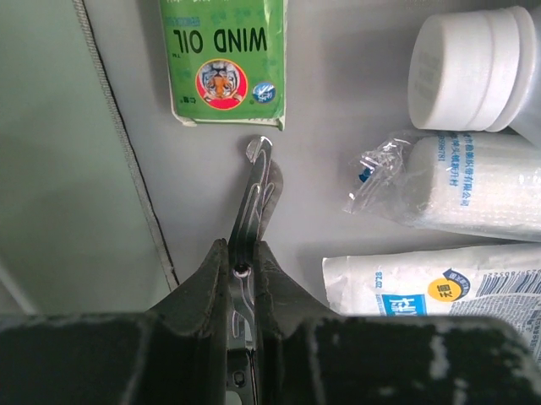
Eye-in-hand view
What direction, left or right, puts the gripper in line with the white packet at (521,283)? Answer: right
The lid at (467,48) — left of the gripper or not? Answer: no
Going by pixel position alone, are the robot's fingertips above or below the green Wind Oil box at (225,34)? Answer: below
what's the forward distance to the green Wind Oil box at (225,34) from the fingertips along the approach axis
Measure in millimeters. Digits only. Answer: 13
